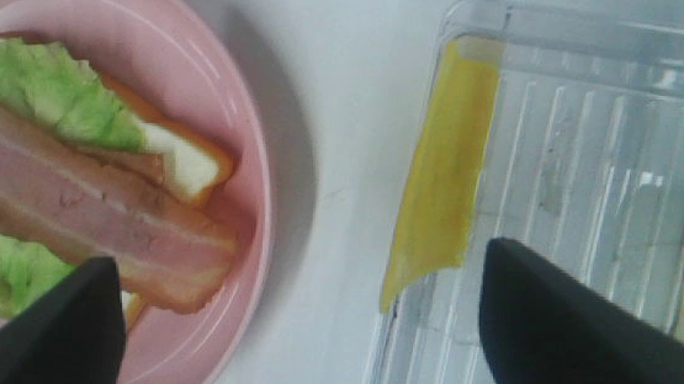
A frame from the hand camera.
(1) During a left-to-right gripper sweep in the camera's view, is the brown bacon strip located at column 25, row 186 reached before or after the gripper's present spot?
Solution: before
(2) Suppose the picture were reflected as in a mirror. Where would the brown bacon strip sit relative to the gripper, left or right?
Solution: right
